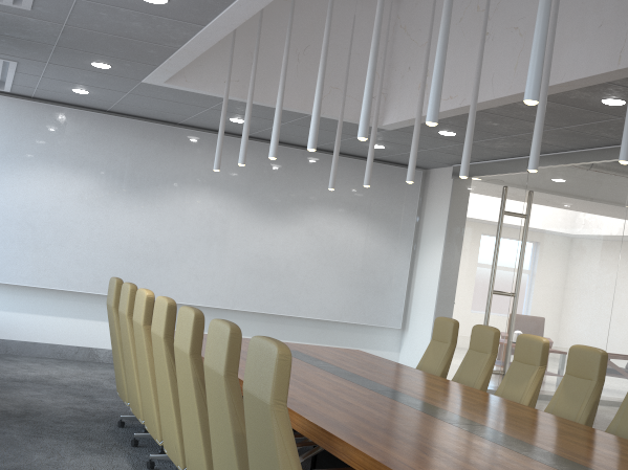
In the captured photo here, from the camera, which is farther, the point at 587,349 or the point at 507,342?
the point at 507,342

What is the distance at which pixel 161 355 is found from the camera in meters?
6.18

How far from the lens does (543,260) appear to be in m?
11.3

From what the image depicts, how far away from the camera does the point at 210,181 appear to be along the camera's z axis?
13357 millimetres

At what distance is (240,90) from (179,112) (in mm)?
2000

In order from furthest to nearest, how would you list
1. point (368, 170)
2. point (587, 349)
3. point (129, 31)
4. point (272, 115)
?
point (272, 115), point (368, 170), point (129, 31), point (587, 349)

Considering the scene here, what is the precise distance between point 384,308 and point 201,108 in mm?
4565

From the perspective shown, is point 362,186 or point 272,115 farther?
point 362,186

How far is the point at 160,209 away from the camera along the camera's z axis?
43.0 feet

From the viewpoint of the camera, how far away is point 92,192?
12795mm

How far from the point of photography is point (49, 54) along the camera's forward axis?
944 cm

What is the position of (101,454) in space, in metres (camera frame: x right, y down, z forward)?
(-1.73, 1.79, 7.42)

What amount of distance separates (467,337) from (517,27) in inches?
212

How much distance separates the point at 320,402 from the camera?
5.84 m

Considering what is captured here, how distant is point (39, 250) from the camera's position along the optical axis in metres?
12.6

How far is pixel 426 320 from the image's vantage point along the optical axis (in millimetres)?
13980

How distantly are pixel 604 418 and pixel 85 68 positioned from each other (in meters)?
6.63

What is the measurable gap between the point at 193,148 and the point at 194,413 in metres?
8.27

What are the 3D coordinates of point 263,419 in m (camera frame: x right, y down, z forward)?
(-0.22, 0.79, 3.96)

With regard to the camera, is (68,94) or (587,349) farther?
(68,94)

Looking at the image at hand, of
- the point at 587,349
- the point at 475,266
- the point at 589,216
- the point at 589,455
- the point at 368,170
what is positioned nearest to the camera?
the point at 589,455

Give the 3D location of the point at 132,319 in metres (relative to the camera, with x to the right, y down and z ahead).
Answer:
(-1.49, 0.70, 7.61)

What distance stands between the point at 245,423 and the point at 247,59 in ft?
22.3
